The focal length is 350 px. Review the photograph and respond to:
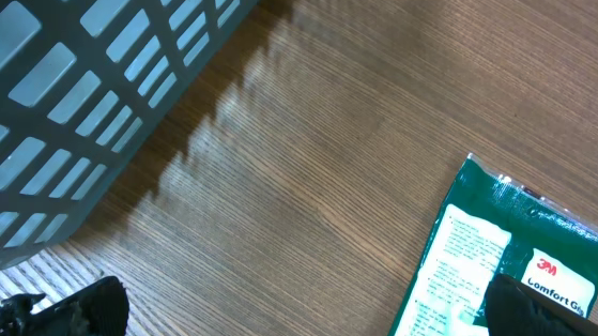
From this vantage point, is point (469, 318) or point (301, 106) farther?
point (301, 106)

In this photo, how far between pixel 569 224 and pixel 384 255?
15.1 centimetres

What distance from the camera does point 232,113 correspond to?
0.286m

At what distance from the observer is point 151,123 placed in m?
0.249

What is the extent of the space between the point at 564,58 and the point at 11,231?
1.415 feet

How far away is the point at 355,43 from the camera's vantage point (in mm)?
305

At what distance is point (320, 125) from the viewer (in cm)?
28.6

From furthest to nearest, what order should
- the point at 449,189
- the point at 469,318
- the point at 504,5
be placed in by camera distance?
the point at 504,5
the point at 449,189
the point at 469,318

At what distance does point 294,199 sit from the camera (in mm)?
271

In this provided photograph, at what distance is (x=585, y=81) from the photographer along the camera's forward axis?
306mm

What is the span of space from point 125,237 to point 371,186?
0.627 ft

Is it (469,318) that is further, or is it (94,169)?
(469,318)

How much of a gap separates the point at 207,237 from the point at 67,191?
3.82 inches

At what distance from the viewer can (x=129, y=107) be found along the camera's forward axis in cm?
20.8

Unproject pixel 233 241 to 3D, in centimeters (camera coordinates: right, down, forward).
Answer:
(-4.9, 5.5, 26.2)

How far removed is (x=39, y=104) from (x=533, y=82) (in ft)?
1.174

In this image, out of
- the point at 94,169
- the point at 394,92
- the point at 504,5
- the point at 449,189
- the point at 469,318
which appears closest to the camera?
the point at 94,169

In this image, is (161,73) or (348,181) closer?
(161,73)

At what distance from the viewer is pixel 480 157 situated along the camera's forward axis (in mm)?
285

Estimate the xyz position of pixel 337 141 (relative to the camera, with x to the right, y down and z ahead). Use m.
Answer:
(0.032, -0.021, 0.284)

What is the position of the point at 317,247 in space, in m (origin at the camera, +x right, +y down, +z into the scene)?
(0.014, 0.061, 0.264)

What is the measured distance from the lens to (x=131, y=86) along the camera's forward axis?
195 millimetres
